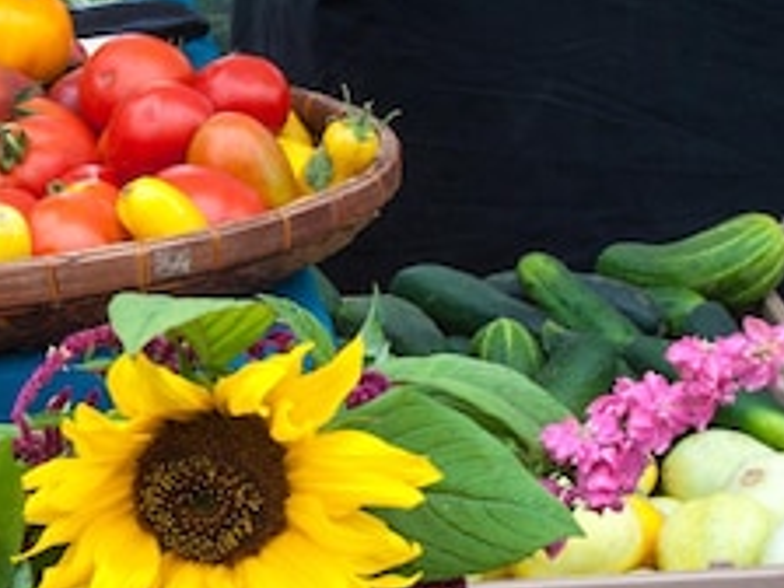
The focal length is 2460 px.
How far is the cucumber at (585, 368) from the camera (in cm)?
225.6
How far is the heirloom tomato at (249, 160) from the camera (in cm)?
207.8
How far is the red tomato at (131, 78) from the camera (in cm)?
226.2
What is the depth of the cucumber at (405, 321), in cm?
234.6
